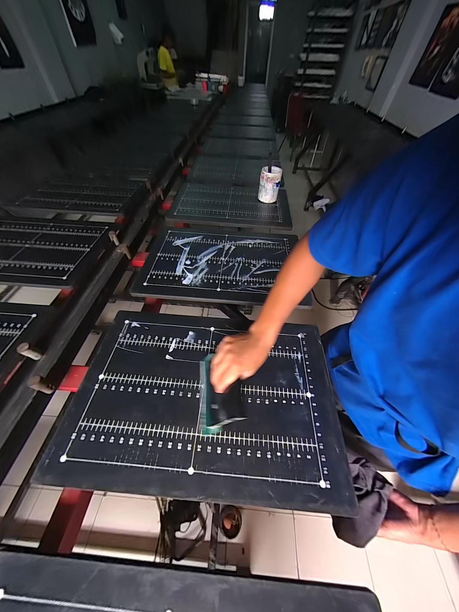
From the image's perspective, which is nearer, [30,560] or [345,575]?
[30,560]

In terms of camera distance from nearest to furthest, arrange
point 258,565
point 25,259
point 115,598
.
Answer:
1. point 115,598
2. point 25,259
3. point 258,565

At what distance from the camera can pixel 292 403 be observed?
471mm

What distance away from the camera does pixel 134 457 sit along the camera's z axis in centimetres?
40.0

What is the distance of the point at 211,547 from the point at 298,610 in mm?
846

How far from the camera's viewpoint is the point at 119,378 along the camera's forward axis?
0.495m

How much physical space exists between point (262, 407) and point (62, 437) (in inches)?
16.67

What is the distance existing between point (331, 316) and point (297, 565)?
1.530 meters

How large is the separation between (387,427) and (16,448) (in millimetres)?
775

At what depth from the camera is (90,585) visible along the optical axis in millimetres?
306

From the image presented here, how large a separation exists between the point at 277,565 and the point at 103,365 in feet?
4.007

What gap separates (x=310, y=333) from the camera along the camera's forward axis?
23.03 inches

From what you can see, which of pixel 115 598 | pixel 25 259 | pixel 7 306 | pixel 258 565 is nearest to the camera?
pixel 115 598

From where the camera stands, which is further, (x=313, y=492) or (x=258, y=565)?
(x=258, y=565)

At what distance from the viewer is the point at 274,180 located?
40.25 inches

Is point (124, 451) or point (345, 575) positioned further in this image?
point (345, 575)

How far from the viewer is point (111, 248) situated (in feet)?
2.750

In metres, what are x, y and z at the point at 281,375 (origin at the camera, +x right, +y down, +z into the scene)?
(0.132, 0.174, 0.512)

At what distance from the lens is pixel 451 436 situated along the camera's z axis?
0.263m

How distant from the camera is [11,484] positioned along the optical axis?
101.5 cm

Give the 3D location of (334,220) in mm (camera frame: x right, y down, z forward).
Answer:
(165, -135, 319)

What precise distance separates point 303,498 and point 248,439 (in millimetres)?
130

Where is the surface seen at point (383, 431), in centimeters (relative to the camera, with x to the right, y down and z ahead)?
(33.8, 27.6, 44.7)
